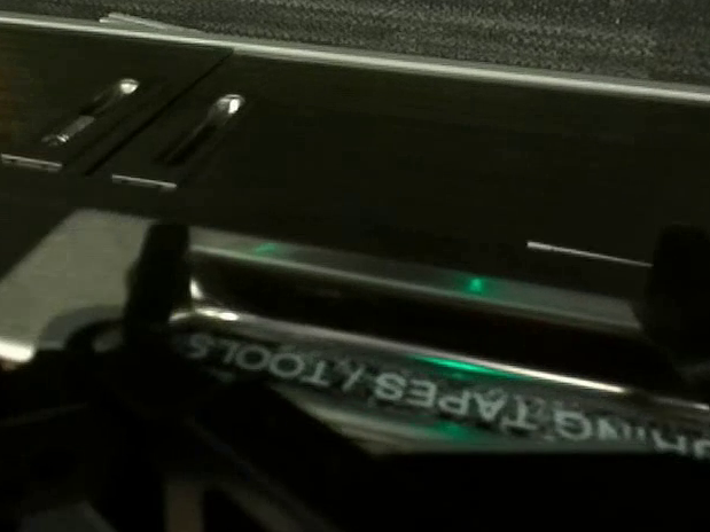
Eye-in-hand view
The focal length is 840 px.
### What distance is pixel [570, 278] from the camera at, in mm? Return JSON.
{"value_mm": 533}

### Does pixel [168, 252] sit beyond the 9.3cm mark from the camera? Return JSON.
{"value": true}

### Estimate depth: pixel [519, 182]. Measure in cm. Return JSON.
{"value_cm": 65.2}

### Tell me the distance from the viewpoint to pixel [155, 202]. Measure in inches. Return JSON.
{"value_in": 22.4}

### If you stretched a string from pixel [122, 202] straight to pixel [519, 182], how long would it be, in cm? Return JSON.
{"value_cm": 29.7}

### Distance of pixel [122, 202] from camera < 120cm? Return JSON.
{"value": true}

